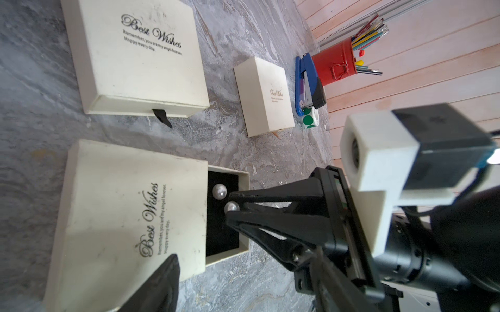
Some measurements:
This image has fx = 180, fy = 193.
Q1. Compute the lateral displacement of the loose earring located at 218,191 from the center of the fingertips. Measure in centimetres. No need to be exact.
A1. 2 centimetres left

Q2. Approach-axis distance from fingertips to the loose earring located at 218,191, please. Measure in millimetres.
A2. approx. 63 millimetres

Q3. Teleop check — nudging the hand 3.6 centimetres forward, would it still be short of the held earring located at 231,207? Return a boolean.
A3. true

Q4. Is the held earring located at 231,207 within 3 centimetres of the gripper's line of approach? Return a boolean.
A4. true

